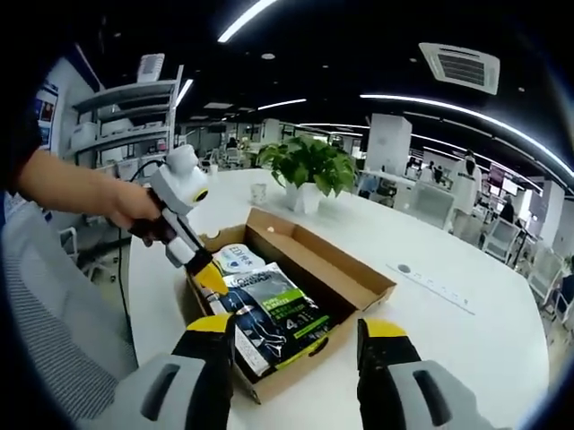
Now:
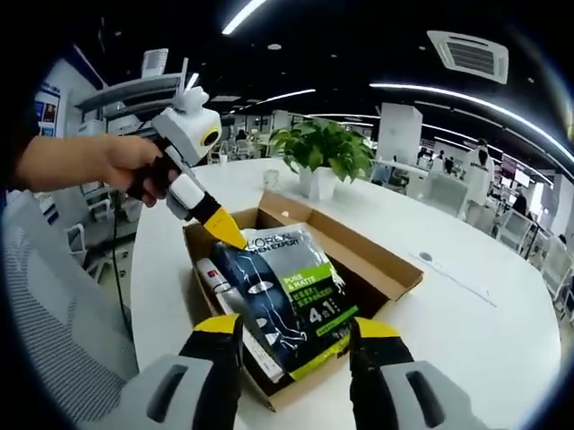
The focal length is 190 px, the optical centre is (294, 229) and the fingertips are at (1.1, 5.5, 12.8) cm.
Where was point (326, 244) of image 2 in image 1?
[305, 257]
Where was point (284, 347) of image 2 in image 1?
[268, 348]
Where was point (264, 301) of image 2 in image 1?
[248, 318]
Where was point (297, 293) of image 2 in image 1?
[274, 310]
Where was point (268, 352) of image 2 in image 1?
[257, 349]
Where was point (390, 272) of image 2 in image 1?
[364, 283]
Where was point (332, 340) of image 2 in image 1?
[309, 341]
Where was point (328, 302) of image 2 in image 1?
[302, 314]
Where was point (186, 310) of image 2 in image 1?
[180, 312]
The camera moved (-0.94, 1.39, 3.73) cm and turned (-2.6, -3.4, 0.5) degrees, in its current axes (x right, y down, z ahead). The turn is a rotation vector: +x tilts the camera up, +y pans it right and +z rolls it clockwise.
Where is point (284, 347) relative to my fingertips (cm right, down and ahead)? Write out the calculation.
In image 1: (268, 348)
Lens distortion: too large to triangulate
Depth: about 14.4 cm
Right of the camera: about -0.9 cm
Down from the camera: about 10.4 cm
From the fingertips = (right, down, depth) - fingertips = (-0.9, 10.4, 14.4) - (1.1, 5.5, 12.8) = (-2.0, 4.9, 1.6) cm
Between the fingers? no
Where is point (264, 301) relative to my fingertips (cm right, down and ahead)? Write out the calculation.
In image 1: (248, 318)
Lens distortion: small
Corrected for the turn = (248, 318) rotated by (2.6, 3.4, -0.5) degrees = (261, 307)
Disparity in y = 307 - 301 = 6 px, too small to triangulate
Depth: about 17.0 cm
Right of the camera: about -2.9 cm
Down from the camera: about 6.8 cm
From the fingertips = (right, down, depth) - fingertips = (-2.9, 6.8, 17.0) - (1.1, 5.5, 12.8) = (-4.0, 1.3, 4.2) cm
Between the fingers? no
